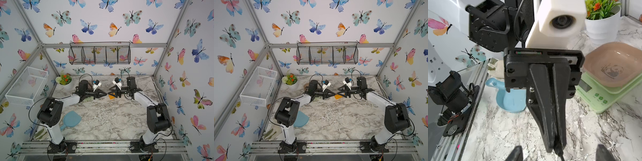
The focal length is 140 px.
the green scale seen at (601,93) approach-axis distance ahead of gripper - 9.7 inches.
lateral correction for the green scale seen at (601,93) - Right.
